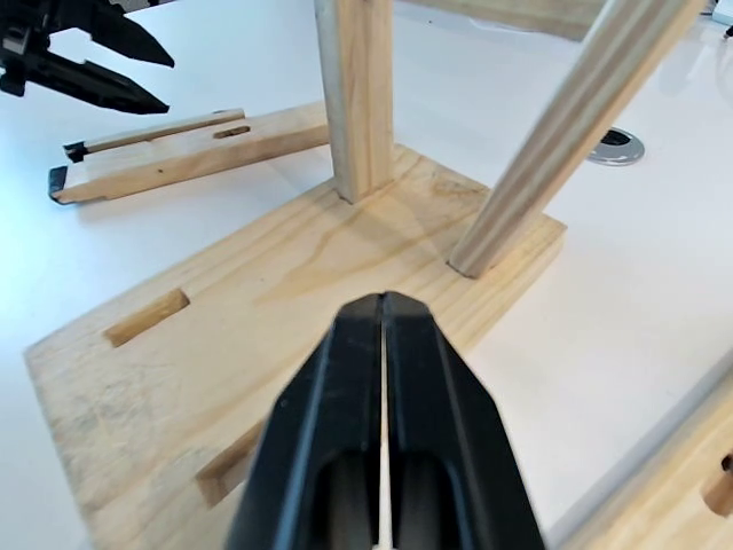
### What distance is point (246,186) from the camera at? I need it in centimetres.
26.7

### camera to point (183,426) distance pls
I need it in centimetres.
13.2

### Measure point (507,207) to point (246,186), straight line. I need it in centimetres.
20.3

### distance camera point (507,207)
I need it in centimetres.
13.9

### what depth is point (162,474) at
I need it in centimetres.
12.0

### Which object, point (117,284) or point (244,201), has more distance to the camera?
point (244,201)

### Give an estimate of the distance between point (244,201) and point (162,474). I need it in centimetres.
19.0

